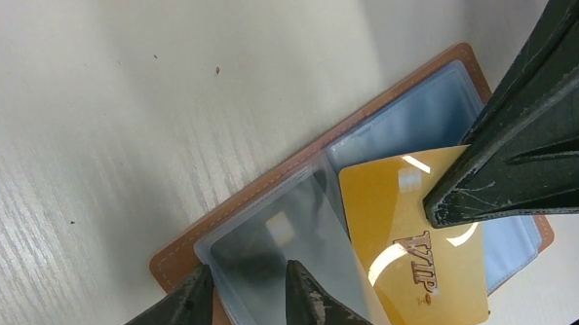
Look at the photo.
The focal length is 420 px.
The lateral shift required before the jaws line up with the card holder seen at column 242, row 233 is 2 mm to the left.
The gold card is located 73 mm from the end effector's fingertips.
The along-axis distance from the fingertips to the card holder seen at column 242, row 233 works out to 14 mm.
